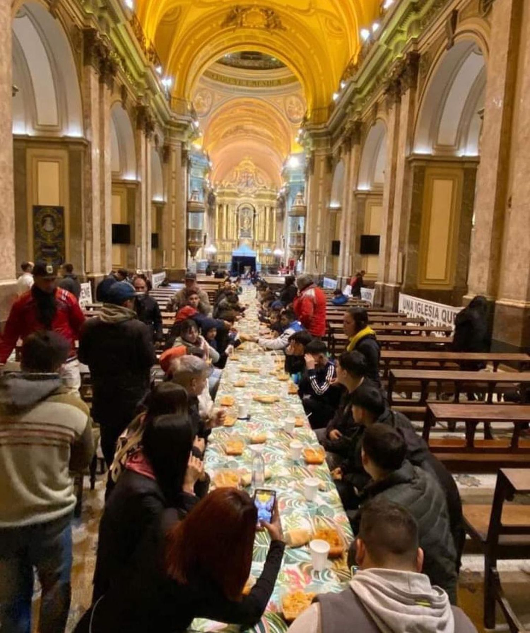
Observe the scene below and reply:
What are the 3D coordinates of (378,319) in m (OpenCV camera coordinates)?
(2.09, 0.06, 8.41)

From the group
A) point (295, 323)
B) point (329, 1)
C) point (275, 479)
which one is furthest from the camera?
point (329, 1)

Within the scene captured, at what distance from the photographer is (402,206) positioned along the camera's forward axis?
1105 centimetres

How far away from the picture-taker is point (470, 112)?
1031 cm

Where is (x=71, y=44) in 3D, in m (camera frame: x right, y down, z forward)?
(-3.79, -5.32, 8.93)

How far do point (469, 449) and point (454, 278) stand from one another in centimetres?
832

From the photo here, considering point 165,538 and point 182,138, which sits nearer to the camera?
point 165,538

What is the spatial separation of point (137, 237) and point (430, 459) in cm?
1421

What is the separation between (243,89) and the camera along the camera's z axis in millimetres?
31438

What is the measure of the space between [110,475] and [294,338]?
2819 mm

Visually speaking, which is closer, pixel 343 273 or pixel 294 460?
pixel 294 460

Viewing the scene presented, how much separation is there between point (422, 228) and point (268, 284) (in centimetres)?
767

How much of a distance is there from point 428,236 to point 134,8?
10.5 meters

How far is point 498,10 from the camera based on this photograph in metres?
6.83

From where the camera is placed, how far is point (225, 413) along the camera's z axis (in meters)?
3.15

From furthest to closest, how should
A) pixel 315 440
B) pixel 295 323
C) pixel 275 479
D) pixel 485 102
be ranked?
1. pixel 485 102
2. pixel 295 323
3. pixel 315 440
4. pixel 275 479

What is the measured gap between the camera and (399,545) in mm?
1229

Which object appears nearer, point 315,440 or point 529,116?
point 315,440

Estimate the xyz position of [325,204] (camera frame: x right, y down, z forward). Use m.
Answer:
(2.78, -5.11, 20.89)

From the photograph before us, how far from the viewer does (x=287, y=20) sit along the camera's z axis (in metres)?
19.3

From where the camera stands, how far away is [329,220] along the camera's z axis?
2078 cm

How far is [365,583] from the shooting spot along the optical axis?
114 cm

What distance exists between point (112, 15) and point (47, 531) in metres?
12.2
